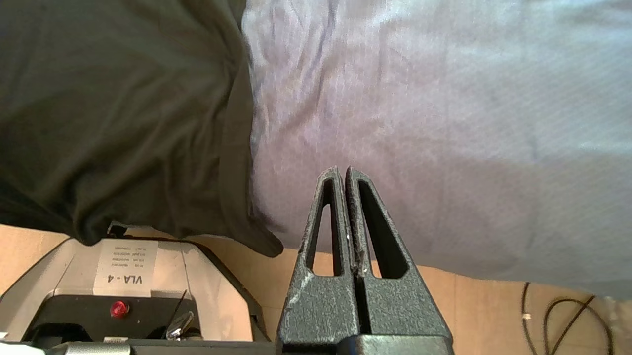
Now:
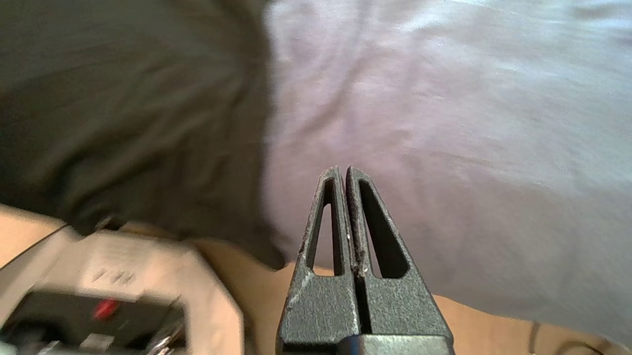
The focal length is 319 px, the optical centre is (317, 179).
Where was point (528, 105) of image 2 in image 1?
[487, 85]
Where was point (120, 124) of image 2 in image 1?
[117, 137]
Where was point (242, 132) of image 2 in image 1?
[229, 134]
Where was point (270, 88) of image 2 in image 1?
[250, 91]
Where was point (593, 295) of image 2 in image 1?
[556, 251]
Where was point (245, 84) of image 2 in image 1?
[227, 89]
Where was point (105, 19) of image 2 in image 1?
[92, 42]
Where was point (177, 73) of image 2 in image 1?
[163, 86]
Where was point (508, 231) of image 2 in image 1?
[476, 202]
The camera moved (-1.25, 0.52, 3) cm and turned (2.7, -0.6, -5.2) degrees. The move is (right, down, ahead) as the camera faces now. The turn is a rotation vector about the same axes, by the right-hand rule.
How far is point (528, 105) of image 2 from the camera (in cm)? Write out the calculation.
Match in image 1: (487, 85)
Lens distortion: small
Corrected for the turn = (487, 85) rotated by (-2.7, 0.6, 5.2) degrees = (496, 116)
Shift in x = 496 - 528 = -32 px
Pixels from centre = 496 - 317 = 179 px
Depth = (focal length * move right - pixels from centre * move ahead) / shift = (319 * (-1.25) - 179 * 3) / (-32) = (-398.75 - 537) / (-32) = -935.75 / (-32) = 29.2 cm
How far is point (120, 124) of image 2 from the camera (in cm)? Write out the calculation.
Match in image 1: (117, 137)
Lens distortion: small
Corrected for the turn = (117, 137) rotated by (-2.7, 0.6, 5.2) degrees = (127, 135)
Shift in y = 135 - 124 = 11 px
Pixels from centre = 135 - 179 = -44 px
Depth = (focal length * move down - pixels from centre * move ahead) / shift = (319 * 0.52 - (-44) * 3) / 11 = (165.88 - (-132)) / 11 = 297.88 / 11 = 27.1 cm
